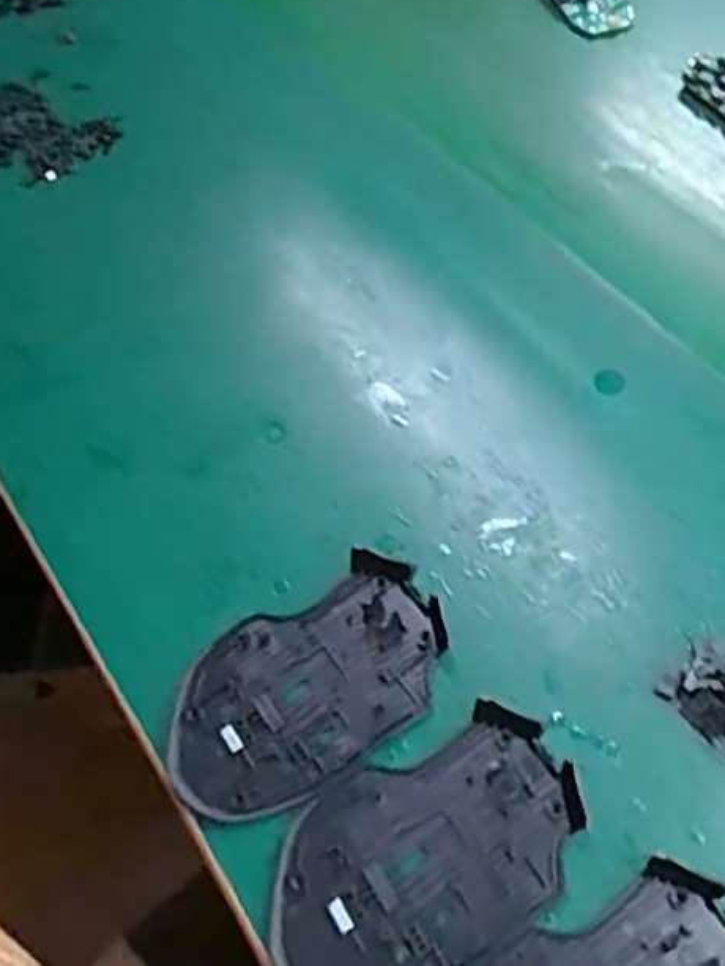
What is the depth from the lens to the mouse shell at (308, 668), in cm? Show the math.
Opposite edges: (172, 786), (434, 595)
Actual span parallel to the image plane ≈ 12.9 cm
Span in pixels = √((434 − 172)² + (786 − 595)²) = 324 px
Focal length ≈ 880 px
Depth = focal length × actual span / span in pixels = 880 × 12.9 / 324 = 35.0 cm
